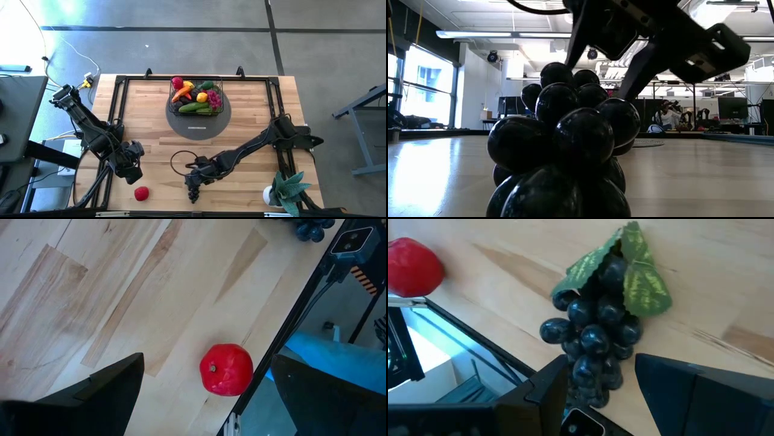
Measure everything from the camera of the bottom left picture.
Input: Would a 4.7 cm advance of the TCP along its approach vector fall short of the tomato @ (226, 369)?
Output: yes
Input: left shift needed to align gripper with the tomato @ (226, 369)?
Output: no
